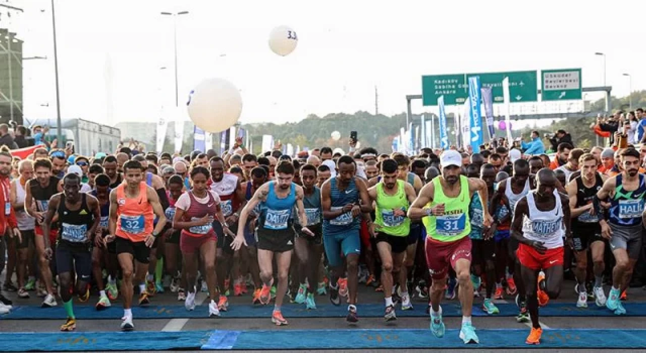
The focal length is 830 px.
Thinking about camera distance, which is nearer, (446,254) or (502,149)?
(446,254)

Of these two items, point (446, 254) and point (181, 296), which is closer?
point (446, 254)

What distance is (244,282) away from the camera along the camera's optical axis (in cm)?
1348

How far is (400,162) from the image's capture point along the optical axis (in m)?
11.8

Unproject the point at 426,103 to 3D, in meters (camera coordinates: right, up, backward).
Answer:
(6.65, 4.70, -53.78)

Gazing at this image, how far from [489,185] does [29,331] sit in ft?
20.9

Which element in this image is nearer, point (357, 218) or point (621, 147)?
point (357, 218)

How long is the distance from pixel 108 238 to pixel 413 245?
13.7 feet

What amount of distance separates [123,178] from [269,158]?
3.16 meters

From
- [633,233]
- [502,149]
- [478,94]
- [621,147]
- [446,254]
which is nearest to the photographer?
[446,254]

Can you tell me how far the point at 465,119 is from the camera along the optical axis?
2636 centimetres

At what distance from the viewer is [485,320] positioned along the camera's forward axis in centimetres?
1041

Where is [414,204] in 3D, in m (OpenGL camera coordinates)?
(1.01, -0.31, -9.25)

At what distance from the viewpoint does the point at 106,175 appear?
38.2ft

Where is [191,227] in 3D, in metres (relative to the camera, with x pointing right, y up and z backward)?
(-1.72, -0.67, -10.86)

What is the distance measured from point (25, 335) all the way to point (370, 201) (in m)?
4.42

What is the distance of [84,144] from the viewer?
4203 centimetres

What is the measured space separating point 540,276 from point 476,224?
128cm

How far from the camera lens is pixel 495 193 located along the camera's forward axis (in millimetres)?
11148

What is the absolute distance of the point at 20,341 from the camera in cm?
930

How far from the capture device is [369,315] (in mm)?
10883

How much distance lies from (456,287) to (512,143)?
42.9 ft

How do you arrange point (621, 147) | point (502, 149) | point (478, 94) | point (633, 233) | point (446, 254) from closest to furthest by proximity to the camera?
point (446, 254) → point (633, 233) → point (502, 149) → point (621, 147) → point (478, 94)
